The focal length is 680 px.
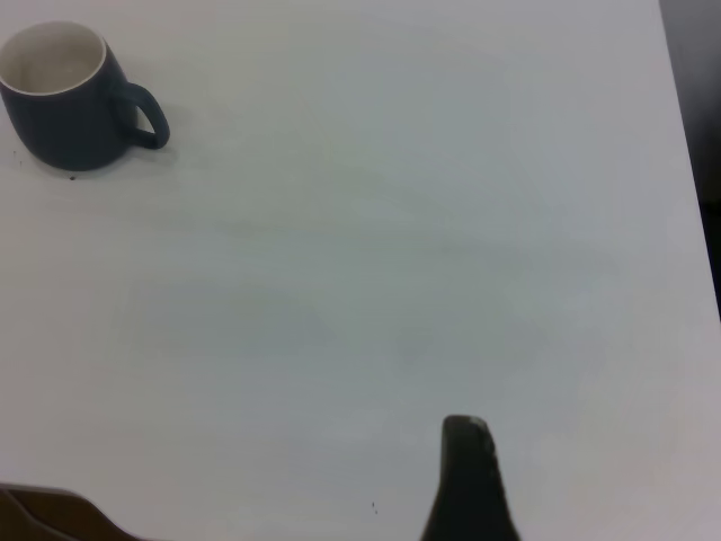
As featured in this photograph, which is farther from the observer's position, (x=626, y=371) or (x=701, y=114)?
(x=701, y=114)

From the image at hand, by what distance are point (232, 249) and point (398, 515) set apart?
0.753ft

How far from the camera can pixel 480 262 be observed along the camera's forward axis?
0.530 m

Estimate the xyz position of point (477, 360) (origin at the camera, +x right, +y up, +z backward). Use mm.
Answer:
(88, -60, -491)

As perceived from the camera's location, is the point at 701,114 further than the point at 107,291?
Yes

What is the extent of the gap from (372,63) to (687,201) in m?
0.294

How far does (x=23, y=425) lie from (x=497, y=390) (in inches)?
12.61

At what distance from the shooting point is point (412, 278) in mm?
520

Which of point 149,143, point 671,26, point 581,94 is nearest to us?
point 149,143

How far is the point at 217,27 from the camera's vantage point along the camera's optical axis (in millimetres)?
639

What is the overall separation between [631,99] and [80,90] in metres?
0.458

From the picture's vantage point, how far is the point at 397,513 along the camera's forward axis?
439mm

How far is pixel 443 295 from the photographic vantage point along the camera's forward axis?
51.4 centimetres

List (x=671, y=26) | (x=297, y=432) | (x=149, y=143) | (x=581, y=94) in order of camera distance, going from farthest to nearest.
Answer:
(x=671, y=26) → (x=581, y=94) → (x=149, y=143) → (x=297, y=432)

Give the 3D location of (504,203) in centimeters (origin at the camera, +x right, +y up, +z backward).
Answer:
(12.1, 5.9, -55.7)

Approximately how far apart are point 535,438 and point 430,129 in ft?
0.900

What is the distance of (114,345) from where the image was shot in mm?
487

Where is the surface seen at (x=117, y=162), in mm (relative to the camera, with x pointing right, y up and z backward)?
(-193, 93, -562)

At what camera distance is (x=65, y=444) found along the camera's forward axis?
453mm

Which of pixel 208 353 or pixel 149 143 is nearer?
pixel 208 353

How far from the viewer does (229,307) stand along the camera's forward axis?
1.655ft

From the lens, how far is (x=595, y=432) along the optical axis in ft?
1.539

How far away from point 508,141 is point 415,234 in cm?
12.7
